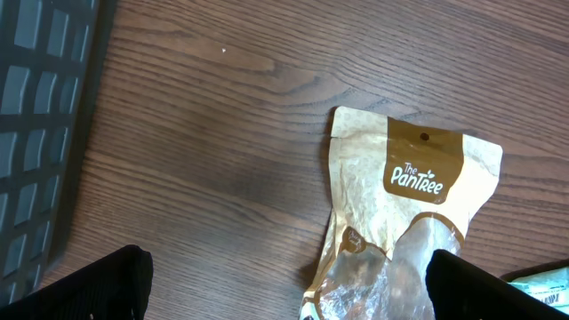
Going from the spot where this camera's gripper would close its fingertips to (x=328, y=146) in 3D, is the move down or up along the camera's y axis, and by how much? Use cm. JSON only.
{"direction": "up", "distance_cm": 4.7}

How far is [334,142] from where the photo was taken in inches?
9.11

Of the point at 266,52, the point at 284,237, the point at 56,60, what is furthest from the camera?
the point at 284,237

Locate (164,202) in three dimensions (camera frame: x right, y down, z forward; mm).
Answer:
(-111, 38, 262)

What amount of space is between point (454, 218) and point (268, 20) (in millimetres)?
232

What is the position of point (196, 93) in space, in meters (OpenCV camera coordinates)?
(-0.077, -0.058, 0.248)

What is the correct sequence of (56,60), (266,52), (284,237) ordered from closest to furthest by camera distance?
(56,60) → (266,52) → (284,237)

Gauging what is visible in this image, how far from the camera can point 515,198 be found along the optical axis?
0.856 ft

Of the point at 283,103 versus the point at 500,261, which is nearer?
the point at 283,103

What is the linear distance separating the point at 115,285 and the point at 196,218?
18.9 cm

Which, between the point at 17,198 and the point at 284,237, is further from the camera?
the point at 284,237

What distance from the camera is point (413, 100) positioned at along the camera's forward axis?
9.77 inches

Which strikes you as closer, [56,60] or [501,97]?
[56,60]

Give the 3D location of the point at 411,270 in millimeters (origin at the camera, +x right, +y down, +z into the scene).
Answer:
(104, 91, 239)

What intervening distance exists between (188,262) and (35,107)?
0.173 meters

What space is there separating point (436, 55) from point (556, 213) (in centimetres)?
18.5

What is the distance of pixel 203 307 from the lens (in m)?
0.278

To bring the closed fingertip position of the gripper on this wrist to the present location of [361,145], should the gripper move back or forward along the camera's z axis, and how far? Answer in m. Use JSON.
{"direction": "forward", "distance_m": 0.131}

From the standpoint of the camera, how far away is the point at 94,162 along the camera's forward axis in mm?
257

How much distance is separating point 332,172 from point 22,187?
0.684ft

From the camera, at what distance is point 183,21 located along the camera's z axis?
0.784ft

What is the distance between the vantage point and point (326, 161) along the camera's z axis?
0.256 meters

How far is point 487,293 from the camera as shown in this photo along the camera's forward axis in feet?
0.223

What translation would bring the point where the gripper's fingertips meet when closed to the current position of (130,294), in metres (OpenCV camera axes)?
(-0.047, 0.007, -0.008)

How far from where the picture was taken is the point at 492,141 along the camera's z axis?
9.96 inches

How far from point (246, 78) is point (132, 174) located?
13.4 cm

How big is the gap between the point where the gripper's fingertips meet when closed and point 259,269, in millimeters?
191
